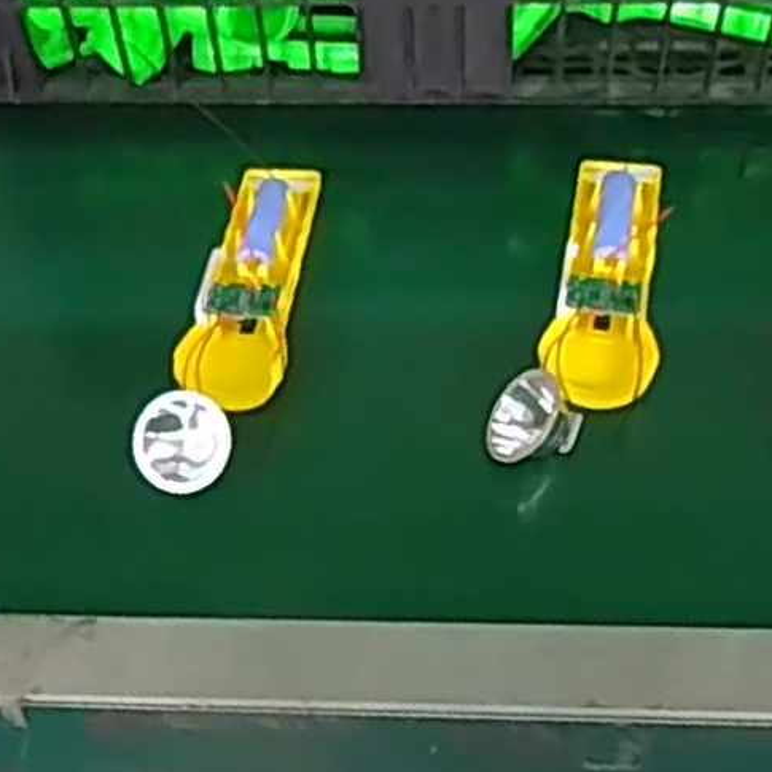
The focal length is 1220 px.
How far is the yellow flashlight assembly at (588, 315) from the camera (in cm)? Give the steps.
Edges: (656, 166), (549, 455)
Actual span: about 14.7 cm
Span in the image = sqrt((656 - 549)^2 + (455 - 166)^2) = 308 px
Depth = focal length * actual span / span in the image = 1220 * 14.7 / 308 = 58.2 cm
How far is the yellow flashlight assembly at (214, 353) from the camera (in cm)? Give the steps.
Edges: (302, 169), (172, 495)
Actual span: about 17.3 cm
Span in the image = sqrt((302 - 172)^2 + (495 - 169)^2) = 351 px
Depth = focal length * actual span / span in the image = 1220 * 17.3 / 351 = 60.1 cm
